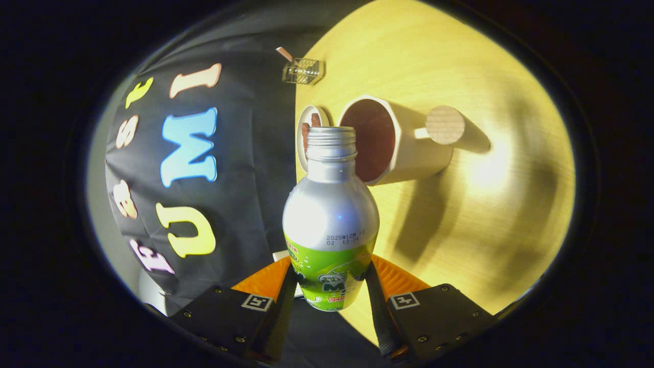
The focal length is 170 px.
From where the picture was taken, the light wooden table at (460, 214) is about 171 mm away.
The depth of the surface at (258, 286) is 85 mm.
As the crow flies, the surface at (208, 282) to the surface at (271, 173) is 822 mm.
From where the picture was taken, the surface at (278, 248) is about 745 mm away.
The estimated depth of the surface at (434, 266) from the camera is 209 mm.
